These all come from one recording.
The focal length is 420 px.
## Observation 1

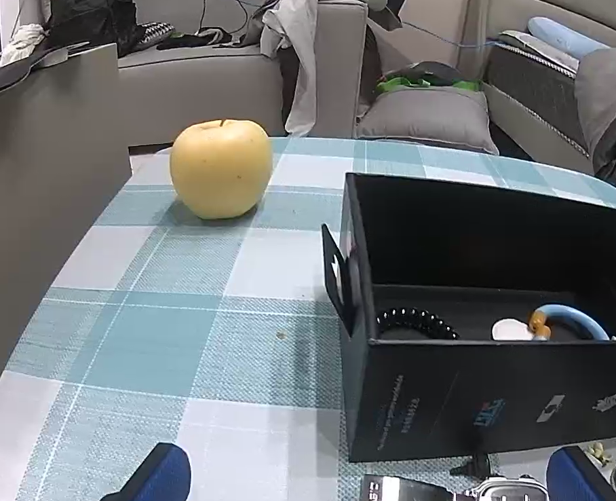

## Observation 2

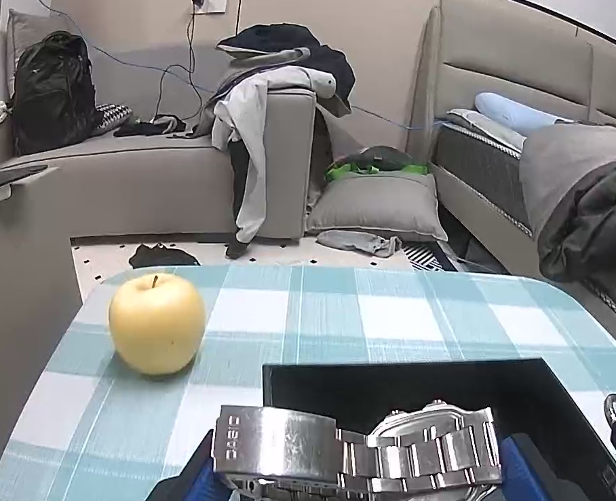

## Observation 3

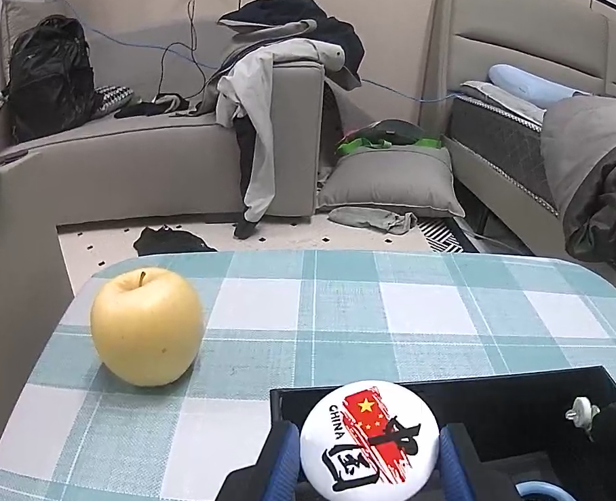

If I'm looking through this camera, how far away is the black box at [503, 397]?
roughly 17.6 cm
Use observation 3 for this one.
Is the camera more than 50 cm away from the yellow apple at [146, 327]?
no
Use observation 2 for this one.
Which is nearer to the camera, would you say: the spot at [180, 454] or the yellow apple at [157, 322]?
the spot at [180, 454]
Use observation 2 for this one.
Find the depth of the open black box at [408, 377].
roughly 22.2 cm
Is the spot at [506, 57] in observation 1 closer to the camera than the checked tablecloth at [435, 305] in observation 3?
no
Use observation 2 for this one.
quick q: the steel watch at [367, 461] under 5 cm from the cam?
no
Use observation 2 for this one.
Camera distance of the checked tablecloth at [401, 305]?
roughly 41.8 cm
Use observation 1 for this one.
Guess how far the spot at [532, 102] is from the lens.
roughly 119.5 cm
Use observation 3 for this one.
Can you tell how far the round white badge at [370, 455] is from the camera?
roughly 10.8 cm
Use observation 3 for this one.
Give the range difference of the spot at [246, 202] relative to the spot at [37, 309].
roughly 90.6 cm
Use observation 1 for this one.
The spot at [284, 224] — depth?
roughly 30.7 cm
